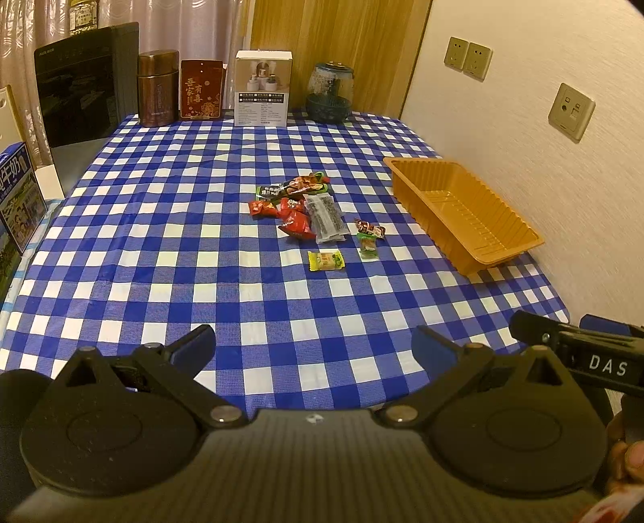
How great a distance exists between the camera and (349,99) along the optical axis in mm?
727

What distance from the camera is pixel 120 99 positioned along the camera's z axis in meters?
0.703

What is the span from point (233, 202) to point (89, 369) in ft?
1.372

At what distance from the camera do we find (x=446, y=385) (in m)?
0.069

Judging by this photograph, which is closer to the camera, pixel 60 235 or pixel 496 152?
pixel 60 235

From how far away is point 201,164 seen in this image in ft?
1.755

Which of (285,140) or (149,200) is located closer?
(149,200)

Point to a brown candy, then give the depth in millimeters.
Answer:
(370, 228), 442 millimeters

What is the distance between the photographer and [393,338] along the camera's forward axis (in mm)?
324

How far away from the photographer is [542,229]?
455mm

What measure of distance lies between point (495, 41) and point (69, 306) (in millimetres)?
922

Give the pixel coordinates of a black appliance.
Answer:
[76,93]

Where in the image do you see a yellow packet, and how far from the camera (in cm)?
(326, 260), 38.3 cm

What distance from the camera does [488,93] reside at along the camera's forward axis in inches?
21.04

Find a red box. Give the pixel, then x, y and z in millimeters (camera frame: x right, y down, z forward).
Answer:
(201, 89), at (-276, -403, 622)

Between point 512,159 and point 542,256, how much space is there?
0.695 ft

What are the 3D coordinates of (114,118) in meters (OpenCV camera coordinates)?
(-0.640, -0.435, 0.737)

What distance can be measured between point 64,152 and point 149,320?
2.969ft

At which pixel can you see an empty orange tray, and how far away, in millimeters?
(462, 209), 555 millimeters

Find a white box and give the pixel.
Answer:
(263,93)

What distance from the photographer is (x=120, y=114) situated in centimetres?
73.8

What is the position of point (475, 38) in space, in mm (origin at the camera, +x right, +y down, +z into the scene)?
(400, -534, 516)

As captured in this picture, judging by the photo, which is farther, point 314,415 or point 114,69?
point 114,69
